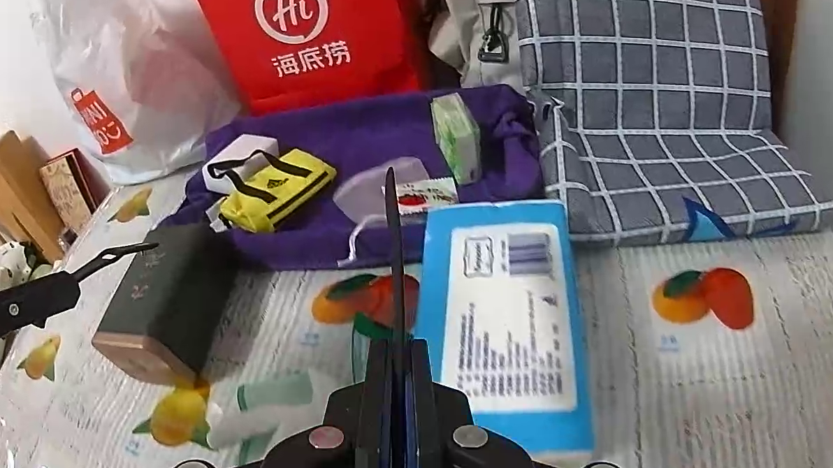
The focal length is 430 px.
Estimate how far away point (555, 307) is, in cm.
20.8
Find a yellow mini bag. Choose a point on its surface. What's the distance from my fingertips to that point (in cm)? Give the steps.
Where the fingertips would meet: pixel (401, 360), depth ≈ 12.9 cm
Yellow mini bag: pixel (289, 181), depth ≈ 39.5 cm
Forward = object depth − fingertip depth = 39.5 − 12.9 = 26.6 cm
Right of the fingertips ≈ -10.3 cm
Down from the fingertips ≈ -9.4 cm
Straight-line distance = √(forward² + right² + down²) = √(26.6² + (-10.3)² + (-9.4)²) = 30.0 cm
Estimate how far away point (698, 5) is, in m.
0.288
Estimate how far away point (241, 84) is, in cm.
49.3
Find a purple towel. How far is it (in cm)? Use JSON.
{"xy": [363, 133], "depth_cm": 46.5}
